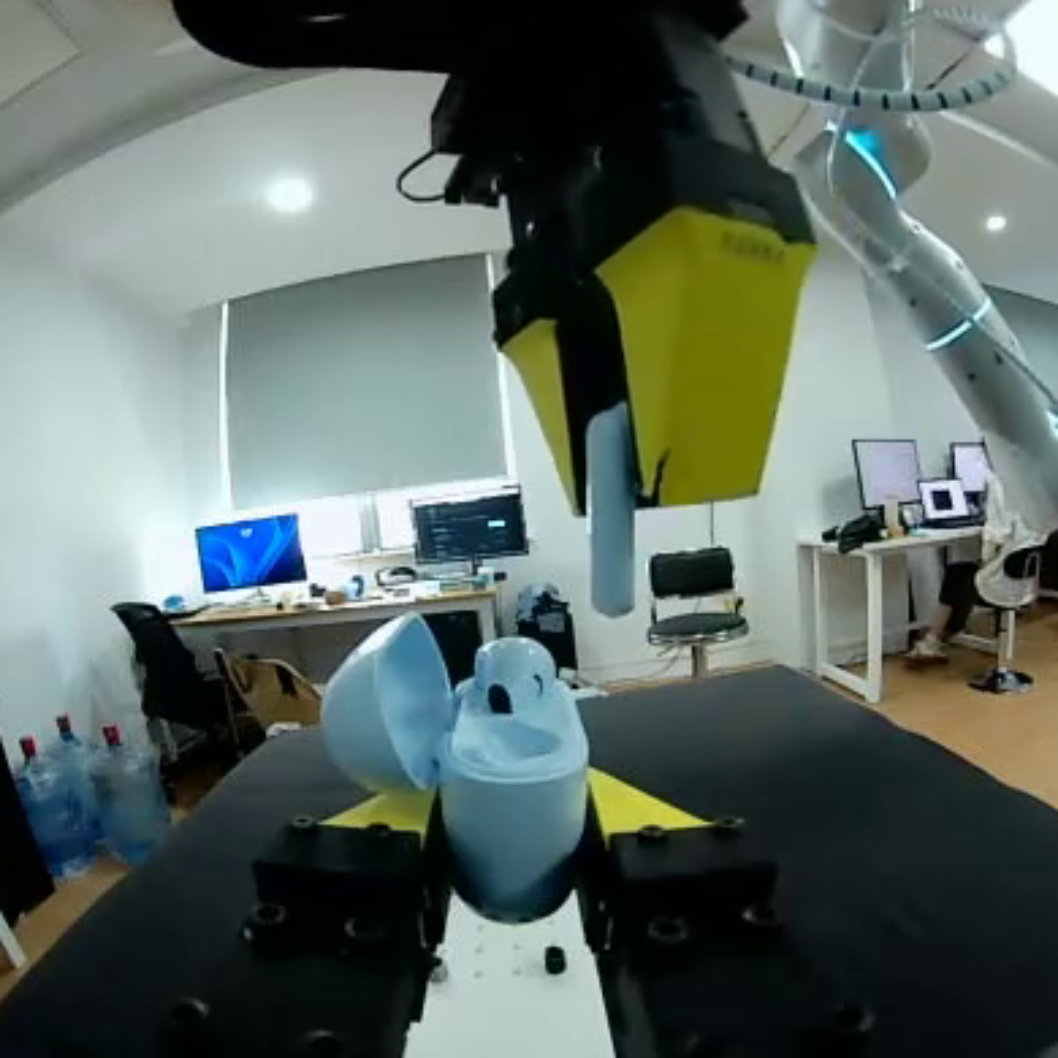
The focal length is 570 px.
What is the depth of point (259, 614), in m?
2.170
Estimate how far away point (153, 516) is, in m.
2.536
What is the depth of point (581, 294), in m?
0.093
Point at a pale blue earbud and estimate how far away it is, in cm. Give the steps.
Pixel: (614, 516)
Opposite edges: (610, 405), (610, 617)
Size in the image = 617 − 405 = 212 px
Physical size ≈ 3.2 cm
Distance from the camera = focal length × physical size / size in the image = 570 × 3.2 / 212 = 8.6 cm
